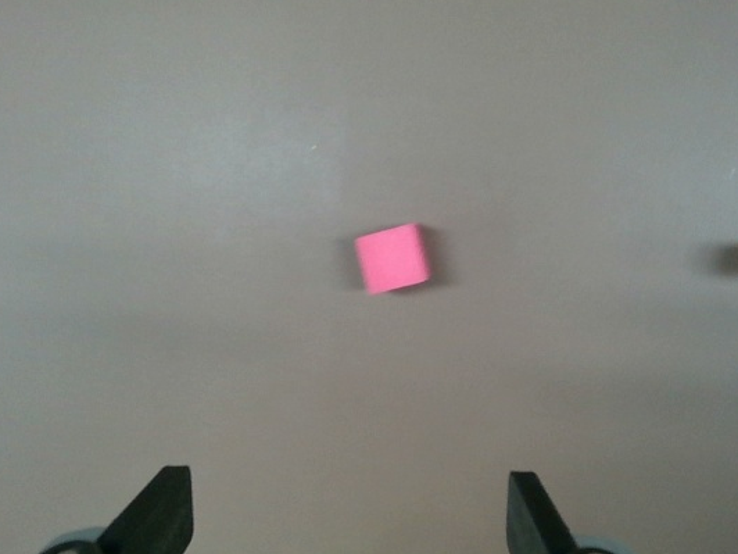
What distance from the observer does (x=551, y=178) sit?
0.56 m

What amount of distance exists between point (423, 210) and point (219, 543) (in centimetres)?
49.0

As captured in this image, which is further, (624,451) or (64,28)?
(64,28)

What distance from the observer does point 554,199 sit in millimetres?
561

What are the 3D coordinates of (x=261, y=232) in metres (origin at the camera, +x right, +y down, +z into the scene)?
(-0.123, -0.050, 0.622)

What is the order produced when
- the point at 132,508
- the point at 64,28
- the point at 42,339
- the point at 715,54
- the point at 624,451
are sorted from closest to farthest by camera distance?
the point at 132,508 < the point at 715,54 < the point at 624,451 < the point at 64,28 < the point at 42,339

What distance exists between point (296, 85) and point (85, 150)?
0.27 m

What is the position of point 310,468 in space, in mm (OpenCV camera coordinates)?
(-71, 231, 642)

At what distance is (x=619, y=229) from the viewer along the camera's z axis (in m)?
0.55

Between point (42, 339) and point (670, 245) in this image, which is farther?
point (42, 339)

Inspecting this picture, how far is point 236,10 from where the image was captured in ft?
1.97

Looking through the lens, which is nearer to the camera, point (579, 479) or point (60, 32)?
point (579, 479)

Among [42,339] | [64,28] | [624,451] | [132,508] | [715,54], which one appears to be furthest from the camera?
[42,339]

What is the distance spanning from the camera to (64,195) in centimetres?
66.2

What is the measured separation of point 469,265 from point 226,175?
293 mm

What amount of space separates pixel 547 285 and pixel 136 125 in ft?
1.64

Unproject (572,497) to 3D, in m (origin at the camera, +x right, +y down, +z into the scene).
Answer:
(0.229, 0.249, 0.588)

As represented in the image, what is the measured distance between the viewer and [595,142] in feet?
1.80

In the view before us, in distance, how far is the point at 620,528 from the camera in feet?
1.91

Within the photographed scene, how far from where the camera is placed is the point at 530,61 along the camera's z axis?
1.809 ft

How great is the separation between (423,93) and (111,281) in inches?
16.99

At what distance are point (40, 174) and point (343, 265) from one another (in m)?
0.39

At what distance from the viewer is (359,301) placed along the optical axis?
2.000ft
